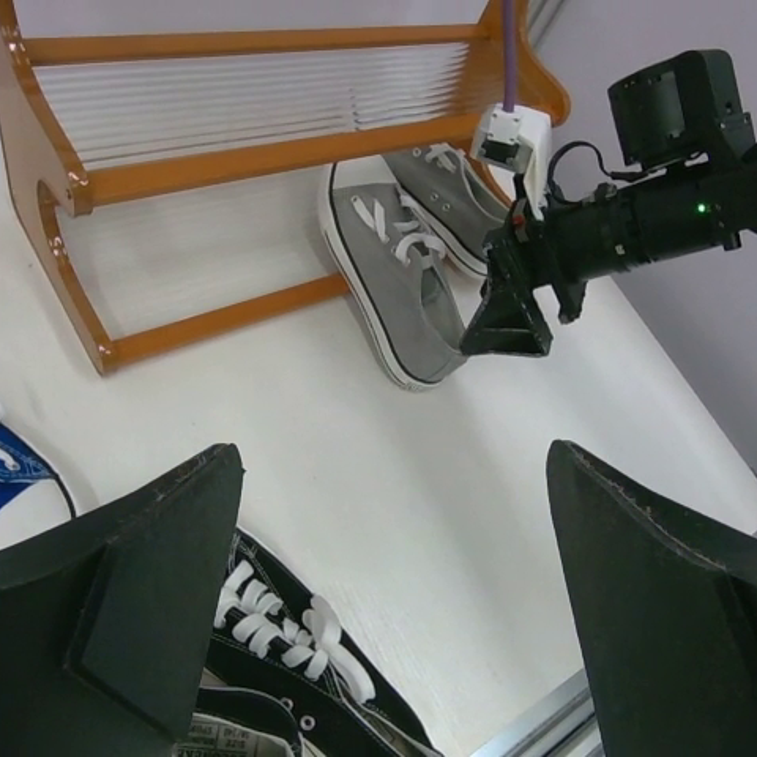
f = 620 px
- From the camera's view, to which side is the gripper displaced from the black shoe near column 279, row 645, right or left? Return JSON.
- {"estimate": "right"}
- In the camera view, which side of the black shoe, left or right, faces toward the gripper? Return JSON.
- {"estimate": "right"}
